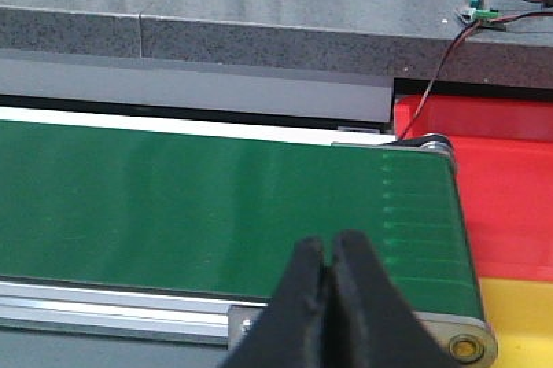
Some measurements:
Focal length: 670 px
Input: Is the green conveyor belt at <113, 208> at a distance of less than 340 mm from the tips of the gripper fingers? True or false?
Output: True.
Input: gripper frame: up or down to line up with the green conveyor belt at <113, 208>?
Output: Down.
